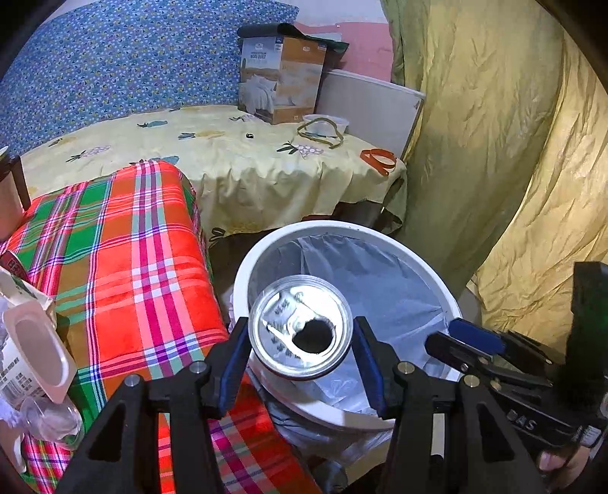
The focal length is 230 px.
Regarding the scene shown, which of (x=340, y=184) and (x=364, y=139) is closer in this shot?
(x=340, y=184)

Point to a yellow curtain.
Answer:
(494, 133)

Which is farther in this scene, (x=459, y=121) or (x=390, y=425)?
(x=459, y=121)

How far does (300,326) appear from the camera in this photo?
100mm

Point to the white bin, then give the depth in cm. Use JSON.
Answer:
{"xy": [437, 281], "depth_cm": 25.3}

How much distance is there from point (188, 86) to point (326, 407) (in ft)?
4.934

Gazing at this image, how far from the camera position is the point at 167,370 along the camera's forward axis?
0.422 feet

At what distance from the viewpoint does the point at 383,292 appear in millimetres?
306

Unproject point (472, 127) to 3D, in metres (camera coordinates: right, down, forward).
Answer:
(0.639, -0.501, 0.586)

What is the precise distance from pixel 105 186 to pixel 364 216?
3.180ft

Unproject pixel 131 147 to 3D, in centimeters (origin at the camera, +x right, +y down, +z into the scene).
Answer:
(-57.9, -39.5, 57.5)

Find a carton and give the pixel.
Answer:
[34,342]

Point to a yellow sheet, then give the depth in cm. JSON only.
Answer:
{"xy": [236, 163], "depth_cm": 54.6}

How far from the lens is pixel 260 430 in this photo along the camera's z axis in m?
0.118

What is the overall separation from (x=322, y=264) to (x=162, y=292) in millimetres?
207

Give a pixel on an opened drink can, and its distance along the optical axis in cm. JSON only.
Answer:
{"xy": [300, 327], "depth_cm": 10.0}

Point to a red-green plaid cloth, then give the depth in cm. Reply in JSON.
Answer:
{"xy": [133, 258], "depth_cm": 18.4}

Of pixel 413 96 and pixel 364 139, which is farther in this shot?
pixel 364 139

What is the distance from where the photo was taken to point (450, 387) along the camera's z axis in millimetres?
64

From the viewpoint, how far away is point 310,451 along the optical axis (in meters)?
0.180

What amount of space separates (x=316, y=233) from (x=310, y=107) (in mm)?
1181

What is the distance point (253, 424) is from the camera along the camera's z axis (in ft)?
0.392

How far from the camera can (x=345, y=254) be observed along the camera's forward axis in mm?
313
